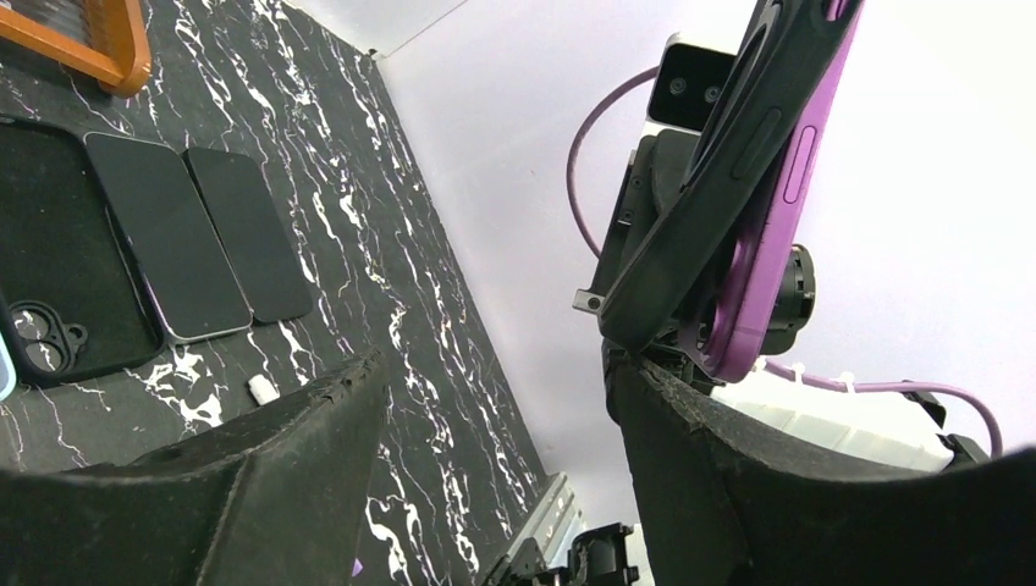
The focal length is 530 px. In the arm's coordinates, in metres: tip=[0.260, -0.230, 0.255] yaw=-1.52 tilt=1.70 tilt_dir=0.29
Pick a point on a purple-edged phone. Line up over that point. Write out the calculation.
Purple-edged phone: at (725, 353)
Spot straight below the gripper: (500, 360)
Error right in the picture ~ 0.013 m
Error up in the picture ~ -0.016 m
Picture right, in the arm's axes = (cos(yaw), sin(yaw)) = (cos(-1.52), sin(-1.52)) = (0.051, -0.999)
Picture up, in the arm's axes = (-sin(yaw), cos(yaw)) = (0.999, 0.051)
Move = error right * picture right + error up * picture up = 0.013 * (0.051, -0.999) + (-0.016) * (0.999, 0.051) = (-0.015, -0.014) m
Goal = tip + move = (0.260, -0.230) + (-0.015, -0.014) = (0.245, -0.244) m
Distance to move = sqrt((-0.015)**2 + (-0.014)**2) = 0.021 m
Lined up before moving (within 0.02 m)? 0.021 >= 0.02, so no
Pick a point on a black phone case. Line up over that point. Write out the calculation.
Black phone case: at (793, 43)
Spot straight below the gripper: (500, 360)
Error right in the picture ~ -0.038 m, ignoring height (the point only appears right of the landing spot because of the viewpoint)
Error up in the picture ~ 0.012 m
Picture right, in the arm's axes = (cos(yaw), sin(yaw)) = (cos(-1.52), sin(-1.52)) = (0.051, -0.999)
Picture up, in the arm's axes = (-sin(yaw), cos(yaw)) = (0.999, 0.051)
Move = error right * picture right + error up * picture up = -0.038 * (0.051, -0.999) + 0.012 * (0.999, 0.051) = (0.010, 0.039) m
Goal = tip + move = (0.260, -0.230) + (0.010, 0.039) = (0.270, -0.191) m
Distance to move = sqrt(0.010**2 + 0.039**2) = 0.040 m
Lined up before moving (within 0.02 m)? 0.040 >= 0.02, so no
